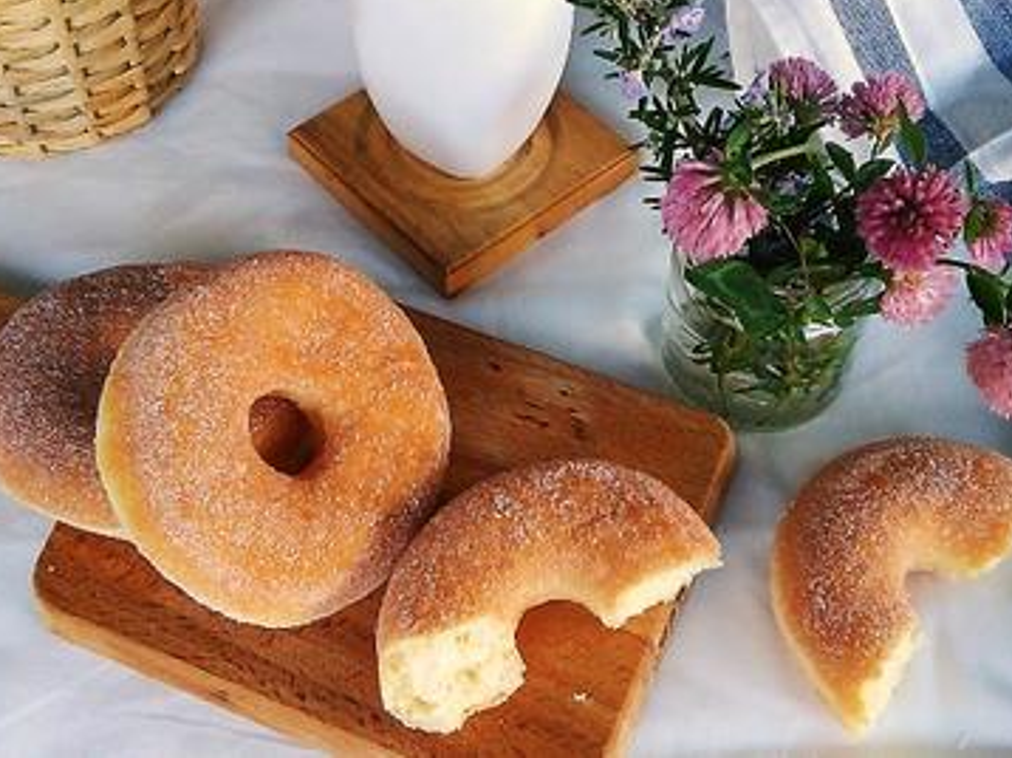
- Depth to the wooden coaster, please. I need it in cm. No need to be exact. Say it as you would aloud.
- seventy-three centimetres
- Give me the range from the camera to the point at [829, 575]. I need it in cm. No need to be exact. Say it as you would aloud.
- sixty-three centimetres
- Give me the difference in range between the point at [281, 193] and the small round donut @ [219, 422], the first being farther. I need it in cm. No need to be exact. Say it as you would aloud.
- fourteen centimetres
- How far is the clear glass vase from me, looking through this camera, in cm? No need to be exact. Say it as you would aloud.
- sixty-seven centimetres
- From where this photo was taken, how far away is the point at [679, 620], in cm? No need to be exact. Say it as you would aloud.
- sixty-five centimetres
